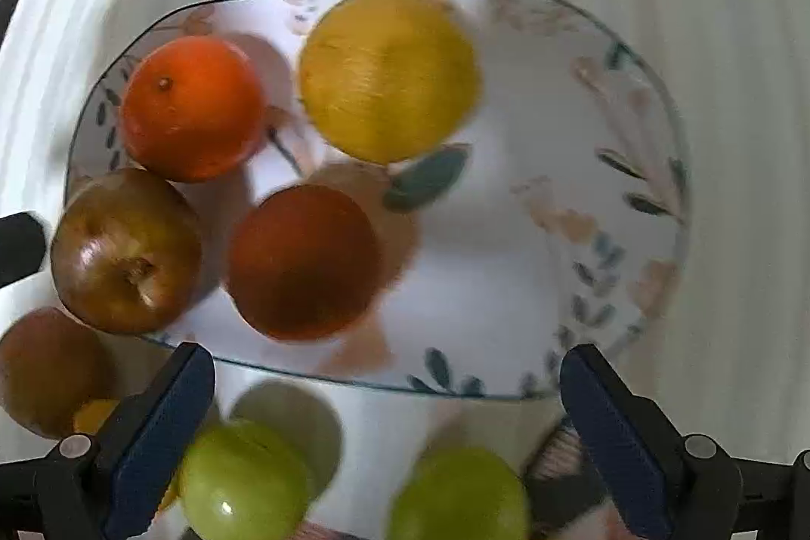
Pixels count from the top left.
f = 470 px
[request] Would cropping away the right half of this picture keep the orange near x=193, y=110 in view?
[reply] yes
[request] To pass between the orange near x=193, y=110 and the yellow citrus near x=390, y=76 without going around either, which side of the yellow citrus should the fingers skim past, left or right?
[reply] left
